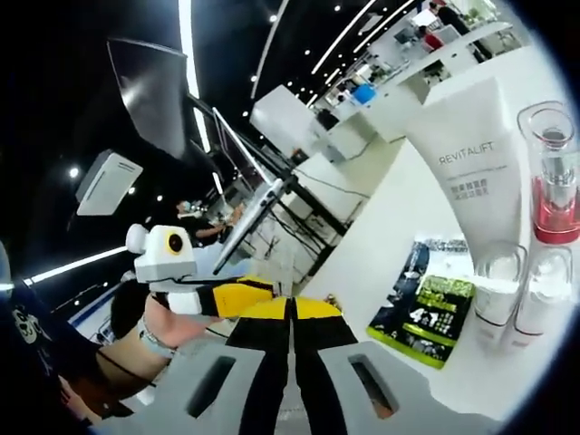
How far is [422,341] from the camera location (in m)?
0.127

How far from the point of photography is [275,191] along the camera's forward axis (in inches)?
16.77

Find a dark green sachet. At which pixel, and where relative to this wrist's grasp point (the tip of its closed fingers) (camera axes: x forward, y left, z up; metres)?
[425, 317], offset (0.018, -0.131, -0.056)

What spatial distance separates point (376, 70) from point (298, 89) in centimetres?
207.7

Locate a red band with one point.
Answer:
[556, 234]

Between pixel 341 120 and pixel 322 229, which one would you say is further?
pixel 341 120

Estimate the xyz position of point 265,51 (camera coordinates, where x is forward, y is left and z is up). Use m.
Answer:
(2.583, 0.488, 3.037)

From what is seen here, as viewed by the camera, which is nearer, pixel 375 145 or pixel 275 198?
pixel 275 198

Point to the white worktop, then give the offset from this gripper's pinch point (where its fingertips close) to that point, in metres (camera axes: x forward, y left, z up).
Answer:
[399, 236], offset (0.150, -0.164, 0.018)

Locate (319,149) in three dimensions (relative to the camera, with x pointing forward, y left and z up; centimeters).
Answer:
(399.1, -59.5, 142.0)

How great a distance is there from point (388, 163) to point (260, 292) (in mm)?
2548

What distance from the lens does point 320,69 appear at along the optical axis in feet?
12.897

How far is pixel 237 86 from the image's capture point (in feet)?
10.214

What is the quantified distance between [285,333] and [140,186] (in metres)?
3.519

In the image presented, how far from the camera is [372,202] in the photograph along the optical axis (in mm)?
431

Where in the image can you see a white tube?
(471, 173)

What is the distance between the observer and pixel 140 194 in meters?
2.565

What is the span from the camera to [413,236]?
250 millimetres

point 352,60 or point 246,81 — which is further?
point 352,60

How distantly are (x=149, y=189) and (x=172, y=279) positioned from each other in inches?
138.98

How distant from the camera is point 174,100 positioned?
403mm
